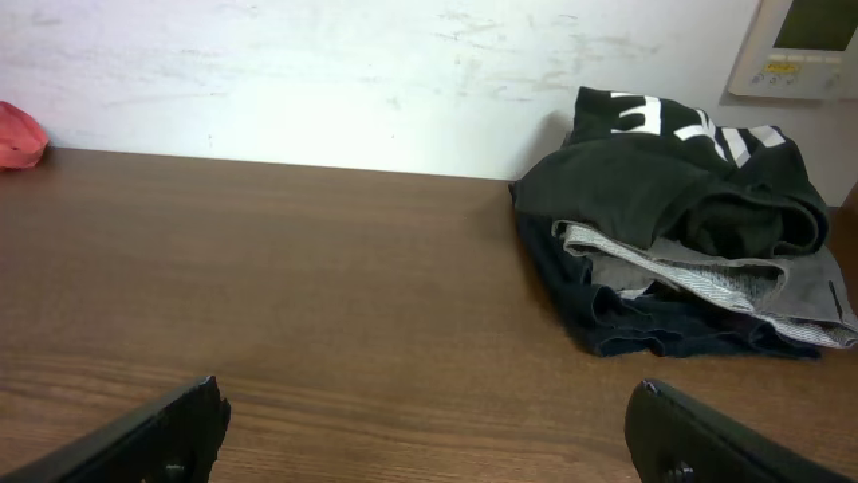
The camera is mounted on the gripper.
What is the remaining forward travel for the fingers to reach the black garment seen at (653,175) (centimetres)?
Approx. 28.5 cm.
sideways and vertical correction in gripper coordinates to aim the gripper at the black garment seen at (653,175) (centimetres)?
19.1 cm right, 3.0 cm down.
